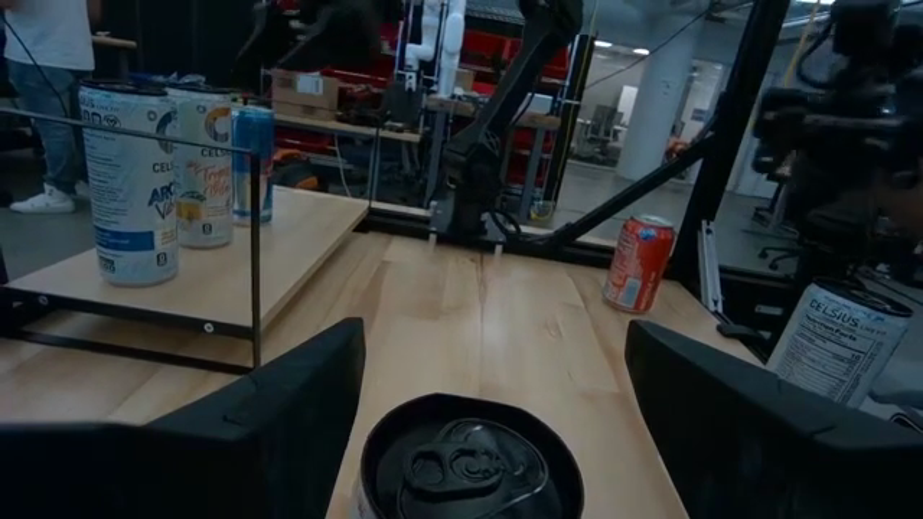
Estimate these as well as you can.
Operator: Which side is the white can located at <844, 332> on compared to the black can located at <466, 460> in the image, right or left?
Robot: right
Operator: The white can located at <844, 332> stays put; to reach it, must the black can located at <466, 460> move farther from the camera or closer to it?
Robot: farther
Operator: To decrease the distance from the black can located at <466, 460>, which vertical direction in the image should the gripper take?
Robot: down
